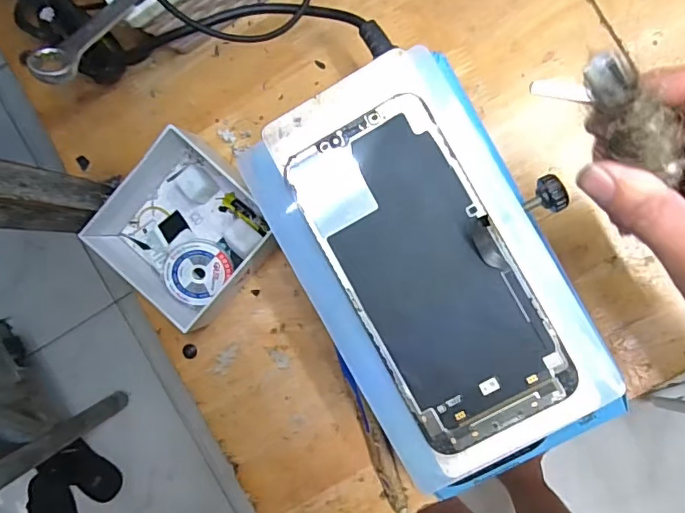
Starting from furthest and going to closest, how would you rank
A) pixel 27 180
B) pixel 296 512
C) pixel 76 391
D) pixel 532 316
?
pixel 76 391, pixel 296 512, pixel 27 180, pixel 532 316

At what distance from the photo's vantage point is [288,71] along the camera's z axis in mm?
385

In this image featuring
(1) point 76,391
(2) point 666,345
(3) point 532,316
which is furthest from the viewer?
(1) point 76,391

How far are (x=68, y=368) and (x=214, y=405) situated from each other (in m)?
1.002

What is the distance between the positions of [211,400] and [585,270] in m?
0.292

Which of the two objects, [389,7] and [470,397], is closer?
[470,397]

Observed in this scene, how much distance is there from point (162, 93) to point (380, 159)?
9.18 inches

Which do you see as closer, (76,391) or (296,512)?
(296,512)

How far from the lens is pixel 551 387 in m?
0.228

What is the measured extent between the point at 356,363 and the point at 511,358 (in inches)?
2.85

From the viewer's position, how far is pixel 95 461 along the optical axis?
1.171 meters

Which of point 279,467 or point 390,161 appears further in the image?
point 279,467

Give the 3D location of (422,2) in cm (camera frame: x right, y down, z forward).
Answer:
(5.8, -18.3, 36.9)

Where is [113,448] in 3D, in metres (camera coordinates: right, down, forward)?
(-0.512, 0.430, 1.188)

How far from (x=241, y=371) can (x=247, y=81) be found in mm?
220

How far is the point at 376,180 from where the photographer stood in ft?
0.795

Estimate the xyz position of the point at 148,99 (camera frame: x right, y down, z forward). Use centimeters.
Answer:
(-14.7, -12.0, 40.0)

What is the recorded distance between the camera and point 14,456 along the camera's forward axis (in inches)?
33.82

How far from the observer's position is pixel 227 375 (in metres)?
0.400

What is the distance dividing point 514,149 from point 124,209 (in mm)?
283

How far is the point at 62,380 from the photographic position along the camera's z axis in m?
1.230

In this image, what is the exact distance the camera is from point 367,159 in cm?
24.2

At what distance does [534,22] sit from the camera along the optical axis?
0.357m
